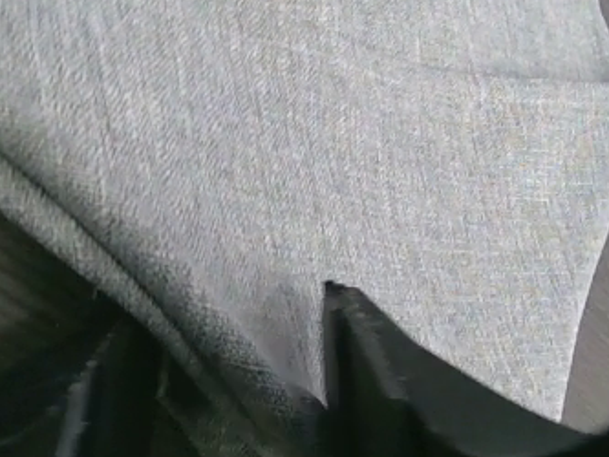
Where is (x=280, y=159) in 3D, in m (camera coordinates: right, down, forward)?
(-0.006, -0.017, 0.182)

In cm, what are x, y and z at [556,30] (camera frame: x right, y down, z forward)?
(10.5, -8.3, 30.3)

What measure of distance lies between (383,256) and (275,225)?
0.039 m

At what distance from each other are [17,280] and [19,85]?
0.122 ft

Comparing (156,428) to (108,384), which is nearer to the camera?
(108,384)

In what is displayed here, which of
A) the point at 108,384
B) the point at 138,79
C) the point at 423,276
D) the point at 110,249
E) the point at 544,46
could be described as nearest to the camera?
the point at 108,384

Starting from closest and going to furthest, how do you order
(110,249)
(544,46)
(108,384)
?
(108,384) → (110,249) → (544,46)

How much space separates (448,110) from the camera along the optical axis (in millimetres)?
235

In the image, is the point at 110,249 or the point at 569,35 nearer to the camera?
the point at 110,249

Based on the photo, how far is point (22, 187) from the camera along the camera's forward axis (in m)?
0.127

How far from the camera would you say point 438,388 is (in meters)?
0.092

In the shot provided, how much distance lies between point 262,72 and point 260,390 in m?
0.084

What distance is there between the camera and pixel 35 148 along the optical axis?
127 mm

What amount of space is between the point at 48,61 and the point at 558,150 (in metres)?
0.190

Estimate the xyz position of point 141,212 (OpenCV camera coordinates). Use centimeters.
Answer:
(-3.5, -0.3, 15.0)

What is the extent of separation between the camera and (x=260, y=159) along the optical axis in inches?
6.97

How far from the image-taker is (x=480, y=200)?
0.238 m

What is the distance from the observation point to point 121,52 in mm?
154

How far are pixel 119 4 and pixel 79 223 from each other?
0.055m

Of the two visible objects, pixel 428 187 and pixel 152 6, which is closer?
pixel 152 6

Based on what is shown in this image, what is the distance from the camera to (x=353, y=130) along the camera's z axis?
0.666 ft

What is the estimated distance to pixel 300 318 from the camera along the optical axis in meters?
0.178

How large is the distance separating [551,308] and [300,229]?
0.115m
